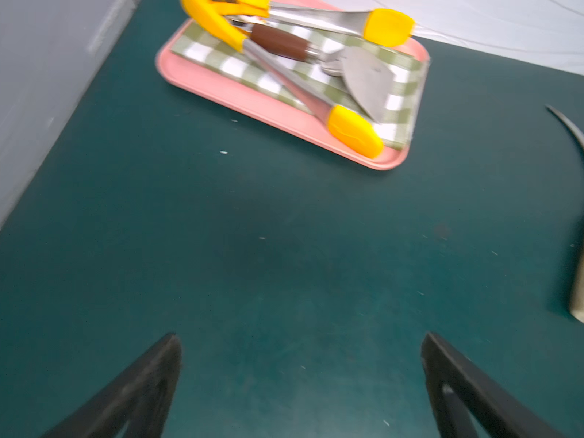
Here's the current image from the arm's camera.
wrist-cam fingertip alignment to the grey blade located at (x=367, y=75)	right by 8.2 cm / up by 9.4 cm
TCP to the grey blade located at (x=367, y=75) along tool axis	28.3 cm
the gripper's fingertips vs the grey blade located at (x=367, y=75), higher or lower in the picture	lower
